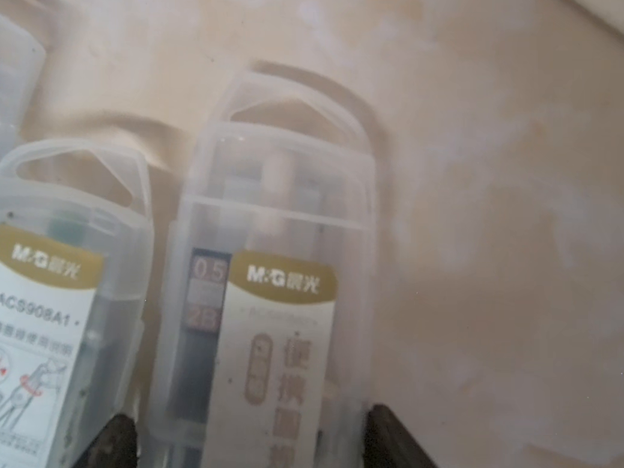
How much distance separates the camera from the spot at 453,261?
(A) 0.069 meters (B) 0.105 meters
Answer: (B)
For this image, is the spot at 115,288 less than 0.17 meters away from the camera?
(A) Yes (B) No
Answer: (A)
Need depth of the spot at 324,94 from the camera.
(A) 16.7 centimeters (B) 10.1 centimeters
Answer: (B)
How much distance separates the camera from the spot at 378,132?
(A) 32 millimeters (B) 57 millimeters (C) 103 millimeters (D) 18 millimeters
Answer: (C)
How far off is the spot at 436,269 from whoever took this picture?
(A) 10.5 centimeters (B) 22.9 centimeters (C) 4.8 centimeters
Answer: (A)
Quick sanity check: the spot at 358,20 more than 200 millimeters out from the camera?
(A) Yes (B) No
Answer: (B)
